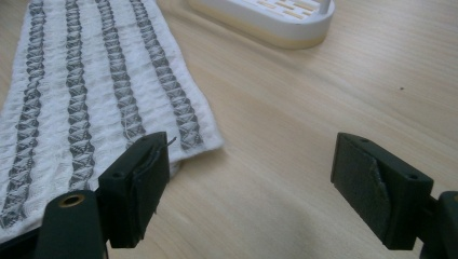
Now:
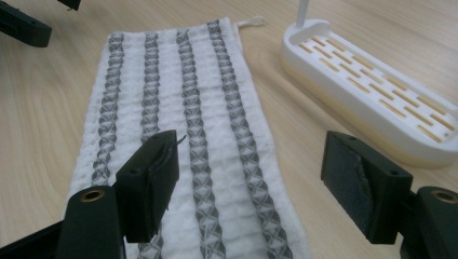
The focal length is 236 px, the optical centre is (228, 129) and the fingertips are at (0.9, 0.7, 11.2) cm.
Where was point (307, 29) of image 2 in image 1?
out of view
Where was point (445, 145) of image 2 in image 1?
[305, 19]
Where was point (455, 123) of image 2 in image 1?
[314, 6]
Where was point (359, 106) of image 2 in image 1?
[244, 11]
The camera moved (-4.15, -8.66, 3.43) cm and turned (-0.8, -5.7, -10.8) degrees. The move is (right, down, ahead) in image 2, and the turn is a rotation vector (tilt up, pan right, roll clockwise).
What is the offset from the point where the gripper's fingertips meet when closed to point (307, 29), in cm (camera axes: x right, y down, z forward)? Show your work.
Match in image 1: out of view, so can't triangulate
Depth by eye ≈ 22.6 cm
Right of the camera = (x − centre x) × depth / focal length = (307 − 228) × 22.6 / 236 = 7.6 cm
Down from the camera = (y − centre y) × depth / focal length = (29 − 129) × 22.6 / 236 = -9.6 cm
Offset = (right, down, depth) − fingertips = (7.6, -9.6, 22.6) − (0.9, 0.7, 11.2) = (6.7, -10.3, 11.4) cm
Would the fingertips close on that exact spot? no
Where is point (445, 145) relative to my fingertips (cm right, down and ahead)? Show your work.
Match in image 1: (305, 19)
Lens distortion: small
Corrected for the turn = (305, 19) rotated by (0.8, 5.7, 10.8) degrees = (353, 30)
Shift in y = 30 − 145 = -115 px
Pixels from centre = 30 − 129 = -99 px
Depth = (focal length × move down − pixels from centre × move ahead) / shift = (236 × (-8.66) − (-99) × 3.43) / (-115) = (-2043.76 − (-339.57)) / (-115) = -1704.19 / (-115) = 14.8 cm
Right of the camera ≈ 13.8 cm
Down from the camera ≈ 1.0 cm
Offset = (right, down, depth) − fingertips = (13.8, 1.0, 14.8) − (0.9, 0.7, 11.2) = (12.9, 0.3, 3.6) cm
Would the fingertips close on that exact spot? no
